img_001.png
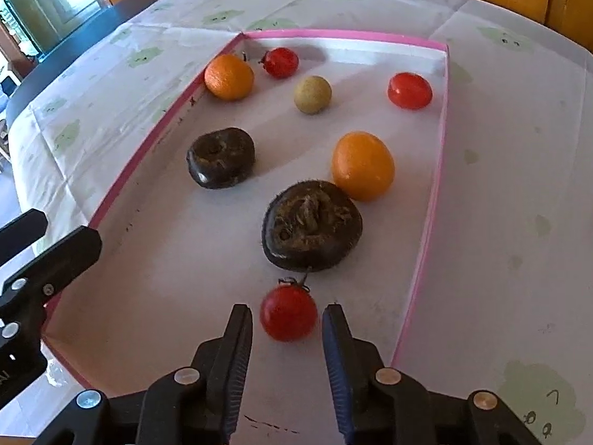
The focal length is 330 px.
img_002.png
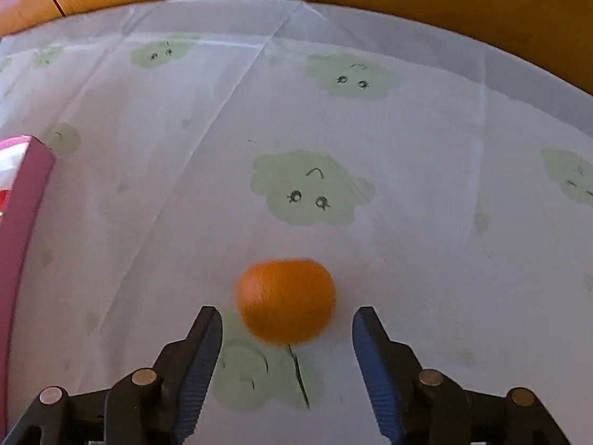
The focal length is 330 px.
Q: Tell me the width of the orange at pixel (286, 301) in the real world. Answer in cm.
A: Approximately 3.9 cm.
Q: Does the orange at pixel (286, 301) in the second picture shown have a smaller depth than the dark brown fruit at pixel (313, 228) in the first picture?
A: Yes.
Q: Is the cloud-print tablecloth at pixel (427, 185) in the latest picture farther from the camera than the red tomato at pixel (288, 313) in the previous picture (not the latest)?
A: Yes.
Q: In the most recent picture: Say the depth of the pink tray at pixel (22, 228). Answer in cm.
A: Approximately 17.5 cm.
